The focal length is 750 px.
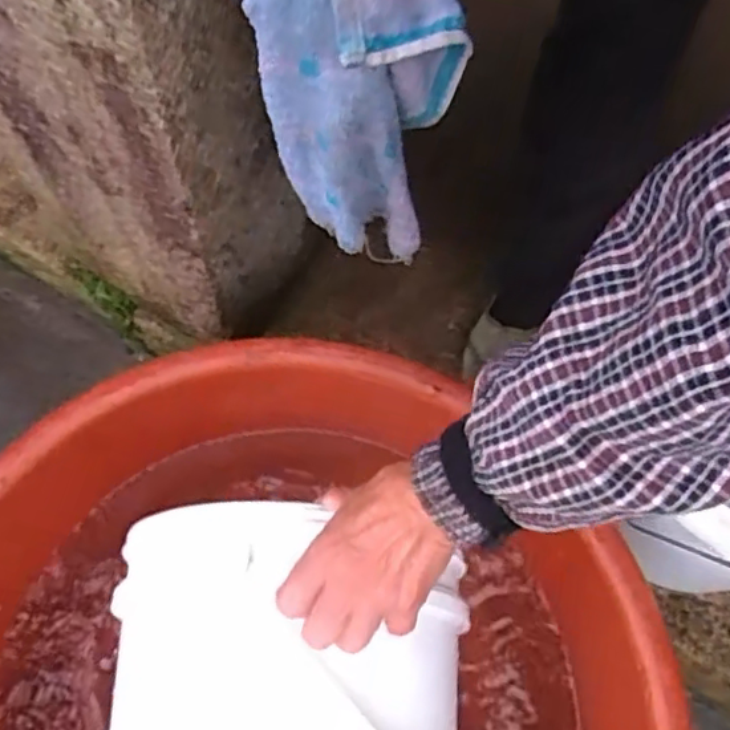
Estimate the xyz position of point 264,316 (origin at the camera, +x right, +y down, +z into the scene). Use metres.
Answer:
(-0.113, -0.055, 0.836)

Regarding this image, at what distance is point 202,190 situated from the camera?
22.95 inches

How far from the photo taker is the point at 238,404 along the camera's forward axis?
0.62 metres

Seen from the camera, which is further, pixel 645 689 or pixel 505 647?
pixel 505 647

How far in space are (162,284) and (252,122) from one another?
0.727 feet

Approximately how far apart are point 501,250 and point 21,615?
0.62 metres

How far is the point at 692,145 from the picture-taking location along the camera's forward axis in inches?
10.25

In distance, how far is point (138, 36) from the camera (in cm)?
42.8

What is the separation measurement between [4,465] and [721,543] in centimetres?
52.7

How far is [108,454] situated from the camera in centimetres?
64.4

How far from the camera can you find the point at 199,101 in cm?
51.7

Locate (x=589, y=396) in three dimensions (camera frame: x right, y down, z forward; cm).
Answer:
(9.0, 1.2, 30.3)

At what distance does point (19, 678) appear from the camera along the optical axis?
61.3cm

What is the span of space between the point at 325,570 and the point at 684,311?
245 millimetres

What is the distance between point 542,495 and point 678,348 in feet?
0.31

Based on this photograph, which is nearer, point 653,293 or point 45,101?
point 653,293

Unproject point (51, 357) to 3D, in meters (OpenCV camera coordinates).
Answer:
(-0.405, -0.010, 0.953)

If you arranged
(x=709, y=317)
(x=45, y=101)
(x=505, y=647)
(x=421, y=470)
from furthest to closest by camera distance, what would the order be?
(x=505, y=647) → (x=45, y=101) → (x=421, y=470) → (x=709, y=317)

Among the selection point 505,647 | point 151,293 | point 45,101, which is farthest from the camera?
point 151,293

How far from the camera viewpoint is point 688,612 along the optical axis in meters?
0.74

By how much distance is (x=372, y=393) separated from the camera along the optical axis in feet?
1.99

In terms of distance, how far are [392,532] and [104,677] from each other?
337 millimetres

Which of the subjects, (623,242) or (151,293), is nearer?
(623,242)
